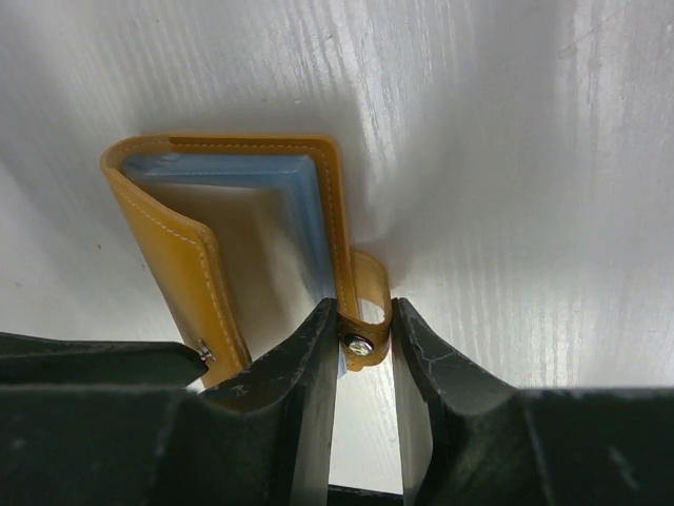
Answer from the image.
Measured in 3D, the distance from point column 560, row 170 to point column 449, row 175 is 3.1 centimetres.
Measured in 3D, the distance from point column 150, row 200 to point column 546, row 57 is 11.1 centimetres.
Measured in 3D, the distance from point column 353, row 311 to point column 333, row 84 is 8.1 centimetres.
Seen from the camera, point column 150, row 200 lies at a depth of 12.9 centimetres.
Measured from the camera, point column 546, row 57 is 10.9 centimetres away.
